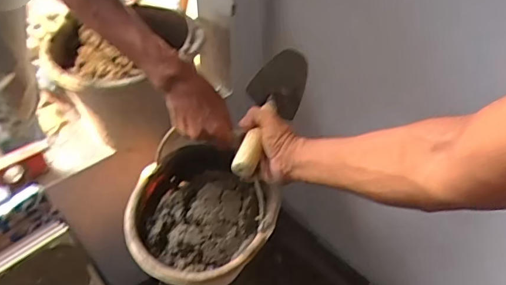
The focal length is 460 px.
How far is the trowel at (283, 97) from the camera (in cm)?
72.1
